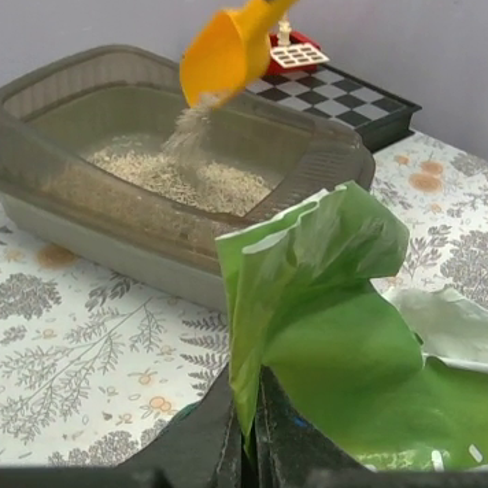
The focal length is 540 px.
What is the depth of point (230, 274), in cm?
9.5
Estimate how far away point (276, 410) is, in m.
0.11
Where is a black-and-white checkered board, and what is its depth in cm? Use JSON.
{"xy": [326, 93], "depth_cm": 71.9}
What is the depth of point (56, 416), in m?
0.39
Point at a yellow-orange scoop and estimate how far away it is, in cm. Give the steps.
Location: (229, 55)
Edges: (221, 10), (269, 53)
Span in pixels = sqrt((269 - 221)**2 + (53 - 10)**2) = 64 px
Physical span ~ 5.0 cm
Depth = focal length * physical span / span in pixels = 540 * 5.0 / 64 = 42.2 cm
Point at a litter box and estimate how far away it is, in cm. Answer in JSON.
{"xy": [100, 99], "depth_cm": 62.7}
